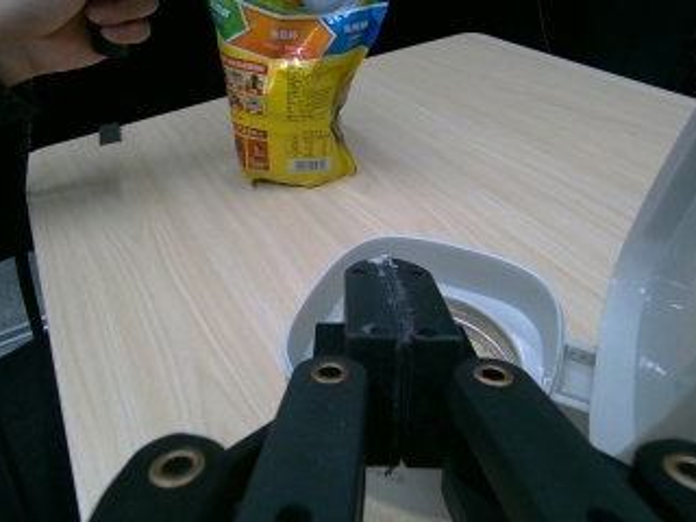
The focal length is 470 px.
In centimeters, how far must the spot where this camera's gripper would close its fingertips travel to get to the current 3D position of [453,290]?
6.3

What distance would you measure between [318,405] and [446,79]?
1.811ft

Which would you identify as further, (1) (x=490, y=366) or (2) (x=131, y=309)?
(2) (x=131, y=309)

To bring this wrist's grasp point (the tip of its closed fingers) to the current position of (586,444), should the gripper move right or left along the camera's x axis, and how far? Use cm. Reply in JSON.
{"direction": "right", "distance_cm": 2.2}

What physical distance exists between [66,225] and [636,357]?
0.390 metres

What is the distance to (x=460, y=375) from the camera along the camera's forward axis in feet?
0.232

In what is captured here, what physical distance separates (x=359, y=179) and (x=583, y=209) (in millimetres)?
171

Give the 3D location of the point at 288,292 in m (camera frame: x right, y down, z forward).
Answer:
(-0.038, 0.020, 0.297)

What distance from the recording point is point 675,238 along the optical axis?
114 mm

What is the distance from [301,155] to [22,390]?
0.880 ft

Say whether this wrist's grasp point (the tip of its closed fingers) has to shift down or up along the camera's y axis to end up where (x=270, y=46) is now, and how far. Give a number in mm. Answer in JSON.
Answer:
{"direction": "up", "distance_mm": 150}

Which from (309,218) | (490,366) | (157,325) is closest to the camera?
(490,366)

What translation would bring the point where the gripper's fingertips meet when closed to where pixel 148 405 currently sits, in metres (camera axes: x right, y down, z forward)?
(-0.108, 0.068, 0.127)

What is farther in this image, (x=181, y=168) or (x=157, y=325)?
(x=181, y=168)

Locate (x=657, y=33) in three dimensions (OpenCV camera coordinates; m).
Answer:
(0.812, -0.597, 1.249)

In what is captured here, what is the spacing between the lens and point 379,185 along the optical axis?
385mm

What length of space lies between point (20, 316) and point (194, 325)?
121.5 cm

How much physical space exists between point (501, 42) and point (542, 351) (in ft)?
1.994

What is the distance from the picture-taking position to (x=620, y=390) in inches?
4.30

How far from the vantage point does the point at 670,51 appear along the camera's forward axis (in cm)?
124.4

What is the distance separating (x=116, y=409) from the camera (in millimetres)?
239

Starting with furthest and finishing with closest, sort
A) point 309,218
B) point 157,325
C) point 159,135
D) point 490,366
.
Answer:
point 159,135
point 309,218
point 157,325
point 490,366

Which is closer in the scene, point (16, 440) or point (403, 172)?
point (16, 440)

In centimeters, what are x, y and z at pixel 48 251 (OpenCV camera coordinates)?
(-22.1, -0.7, 34.2)

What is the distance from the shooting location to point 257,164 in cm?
37.0

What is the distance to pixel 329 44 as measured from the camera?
12.36 inches

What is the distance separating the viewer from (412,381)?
7.7cm
